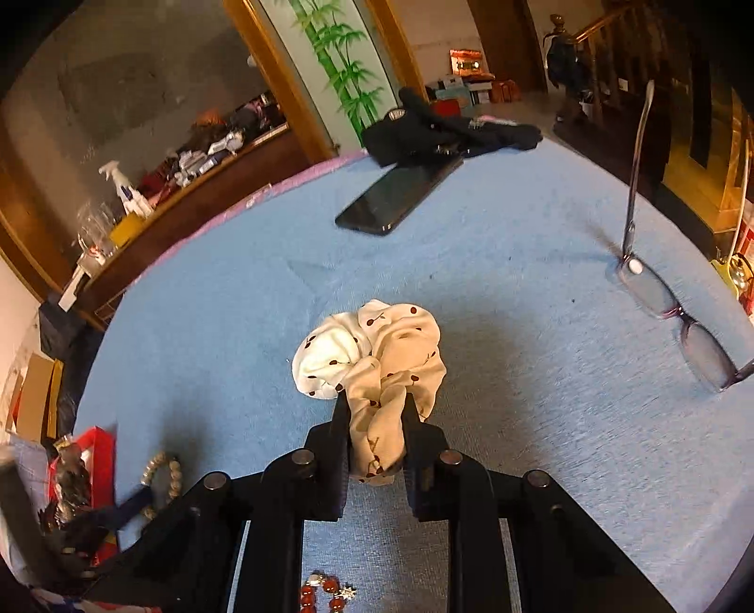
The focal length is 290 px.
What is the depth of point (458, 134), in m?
0.305
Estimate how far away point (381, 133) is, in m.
0.346
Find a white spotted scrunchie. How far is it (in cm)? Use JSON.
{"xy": [381, 352], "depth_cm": 12.6}
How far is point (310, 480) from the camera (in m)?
0.071
